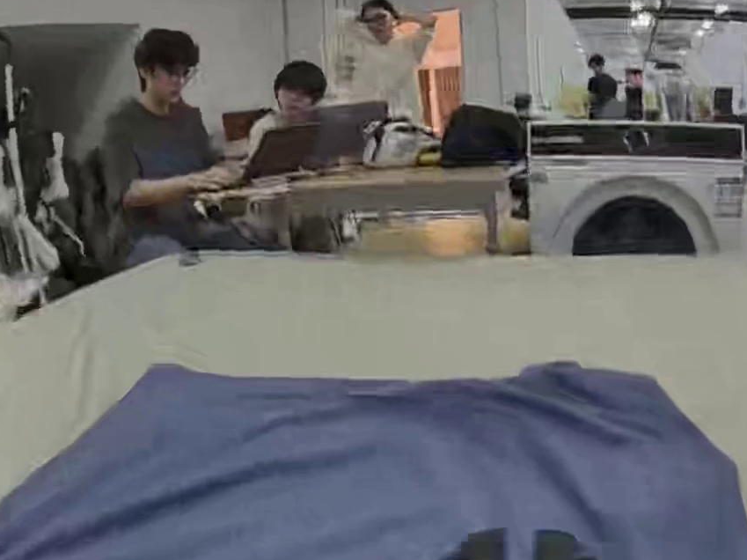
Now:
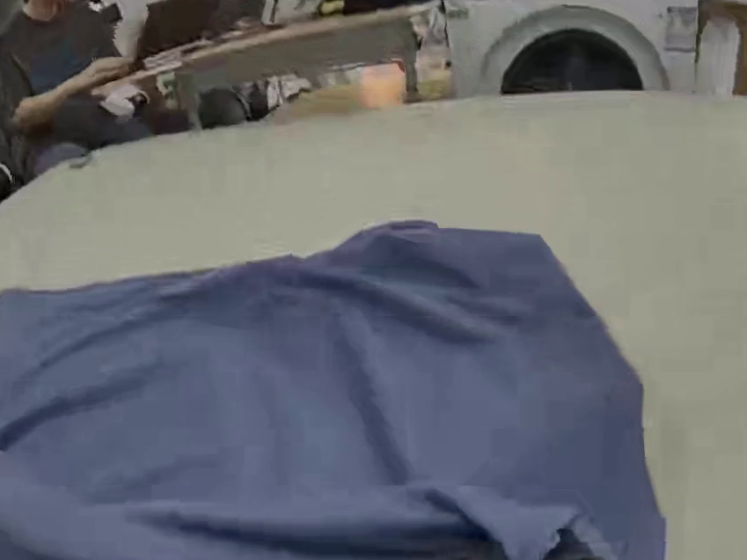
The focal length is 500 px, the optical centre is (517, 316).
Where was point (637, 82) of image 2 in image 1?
[690, 243]
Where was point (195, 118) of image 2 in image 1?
[288, 236]
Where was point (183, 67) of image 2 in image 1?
[289, 192]
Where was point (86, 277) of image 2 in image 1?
[249, 369]
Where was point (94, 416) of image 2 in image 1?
[314, 478]
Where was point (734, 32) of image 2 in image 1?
out of view
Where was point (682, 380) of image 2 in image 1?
out of view
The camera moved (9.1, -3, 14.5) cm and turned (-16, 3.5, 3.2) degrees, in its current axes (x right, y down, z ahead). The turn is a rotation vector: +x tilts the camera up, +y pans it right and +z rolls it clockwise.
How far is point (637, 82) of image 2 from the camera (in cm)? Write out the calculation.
Match in image 1: (690, 243)
Lens distortion: too large to triangulate
Estimated depth ≈ 109.1 cm
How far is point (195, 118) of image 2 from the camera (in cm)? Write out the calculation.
Match in image 1: (288, 236)
Lens distortion: too large to triangulate
Estimated depth ≈ 129.7 cm
